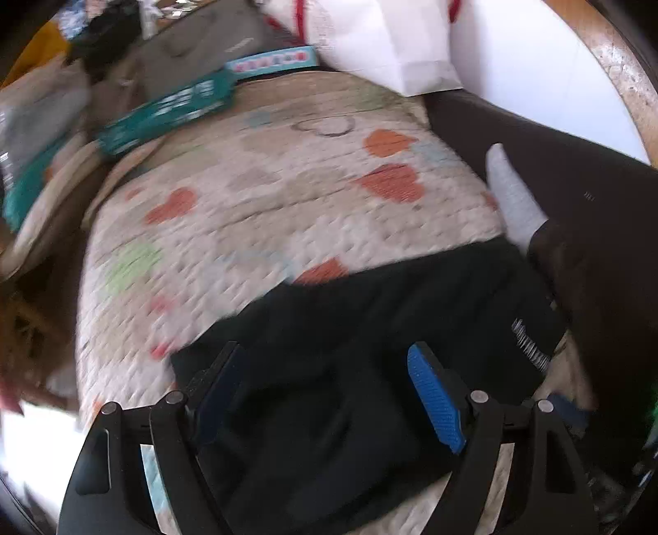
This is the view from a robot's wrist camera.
### Is the gap between the camera and the quilted bedspread at (287,197) smaller than 0.7 m? Write 1 for yes and 0 for no.
1

### Find the depth of the white printed logo at (530,341). Report lengths in meters.
0.176 m

### Less than 0.2 m between the lens and pixel (151,224)? Write 1 for yes and 0 for no.
0

### Depth-wise, pixel (383,426) or pixel (377,105): which comes first?
pixel (383,426)

### From the camera's point of view, which is nearer: pixel (490,391) or pixel (181,336)?
pixel (490,391)

### How far does pixel (211,322) lie from the point of view of this shot? Report lengths in meters.
0.232 m

### Kindly provide the distance between pixel (490,391) and pixel (377,105). Report lengths in meters.
0.581 m

### From this vantage point, how far off is pixel (195,296)? Report lengths in meters.
0.245 m

